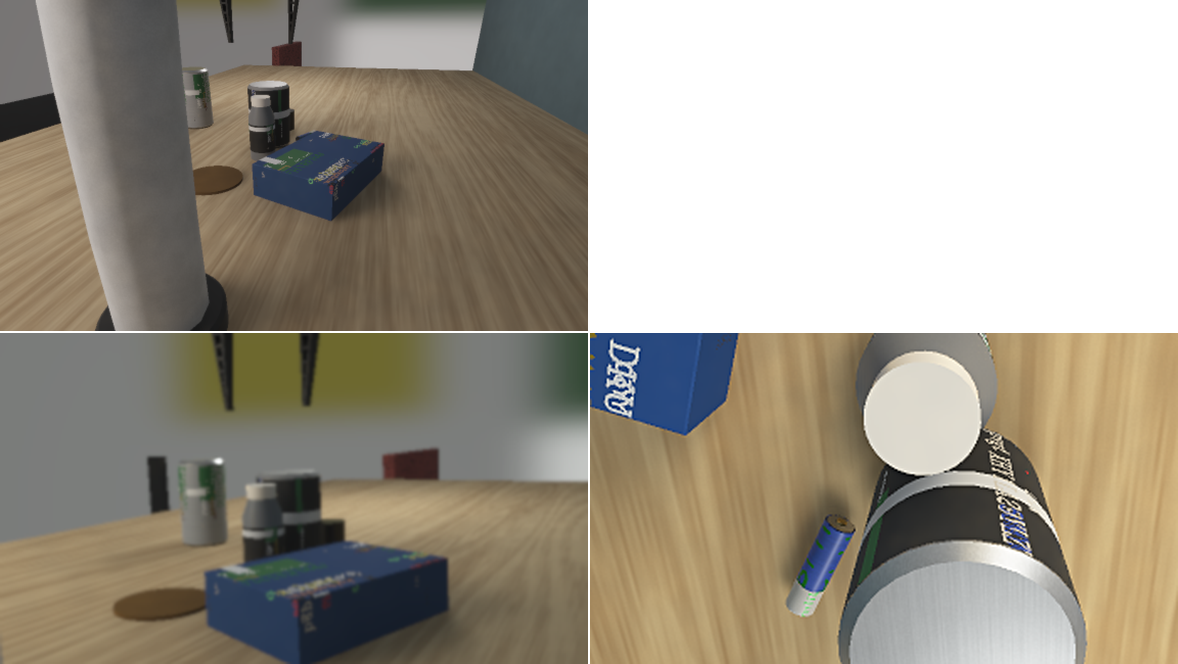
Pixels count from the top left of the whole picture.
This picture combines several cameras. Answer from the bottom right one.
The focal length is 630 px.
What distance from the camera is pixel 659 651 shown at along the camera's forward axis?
1.089 feet

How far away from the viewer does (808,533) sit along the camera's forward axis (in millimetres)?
295

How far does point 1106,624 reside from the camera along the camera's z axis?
0.301 meters

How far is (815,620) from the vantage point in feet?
1.035

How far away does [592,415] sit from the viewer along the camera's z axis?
0.281 m

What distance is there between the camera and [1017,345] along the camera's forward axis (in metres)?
0.250

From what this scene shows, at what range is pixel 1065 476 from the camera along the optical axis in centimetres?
27.1

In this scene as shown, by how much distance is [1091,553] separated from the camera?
0.936ft

